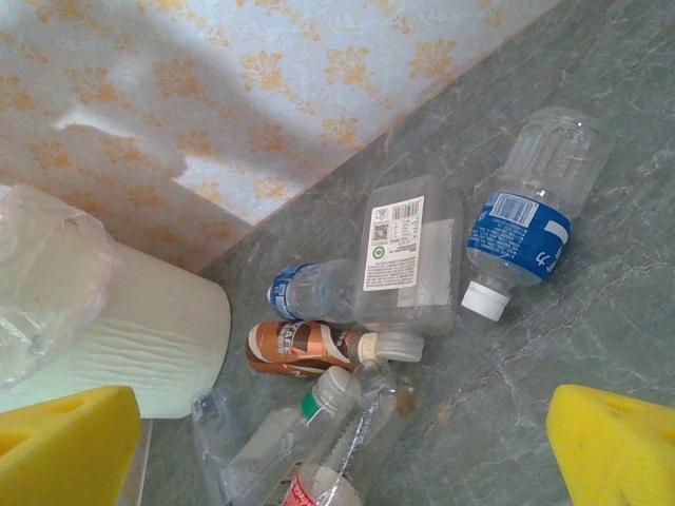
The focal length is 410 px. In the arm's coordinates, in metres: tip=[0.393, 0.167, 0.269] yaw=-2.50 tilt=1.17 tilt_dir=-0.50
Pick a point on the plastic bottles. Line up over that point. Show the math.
Plastic bottles: at (522, 226)
Where the gripper would land: (632, 458)
Offset right in the picture ≈ -0.008 m
Offset up in the picture ≈ 0.142 m
Picture right, in the arm's axes = (cos(yaw), sin(yaw)) = (cos(-2.50), sin(-2.50)) = (-0.801, -0.598)
Picture up, in the arm's axes = (-sin(yaw), cos(yaw)) = (0.598, -0.801)
Move = offset right × picture right + offset up × picture up = -0.008 × (-0.801, -0.598) + 0.142 × (0.598, -0.801) = (0.091, -0.109) m
New position = tip + move = (0.393, 0.167) + (0.091, -0.109) = (0.484, 0.058) m
Length of the move = √(0.091² + (-0.109)²) = 0.142 m
Lined up before moving (within 0.02 m)? 0.142 ≥ 0.02, so no
